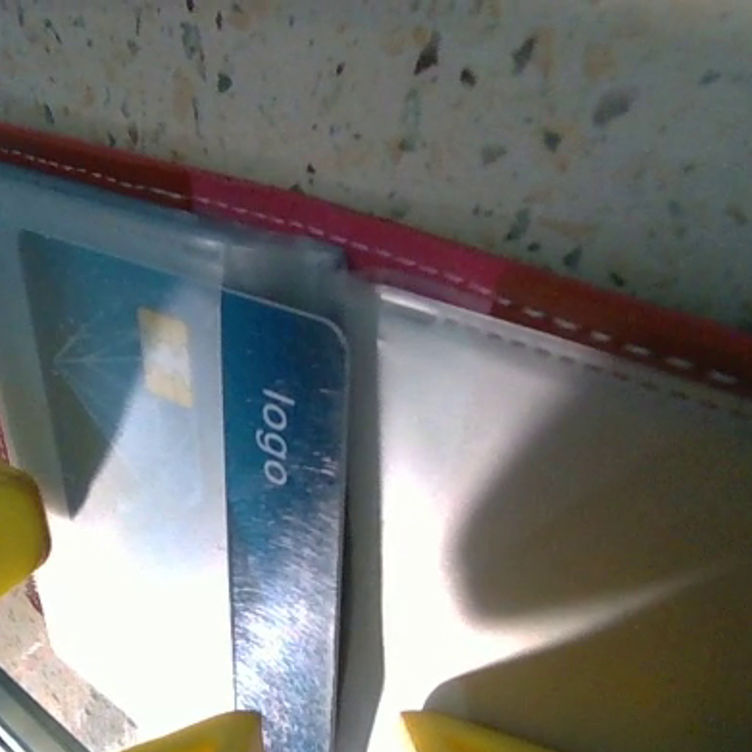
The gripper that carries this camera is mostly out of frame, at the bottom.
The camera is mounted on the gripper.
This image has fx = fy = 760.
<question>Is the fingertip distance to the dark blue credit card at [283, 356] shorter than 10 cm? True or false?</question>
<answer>True.</answer>
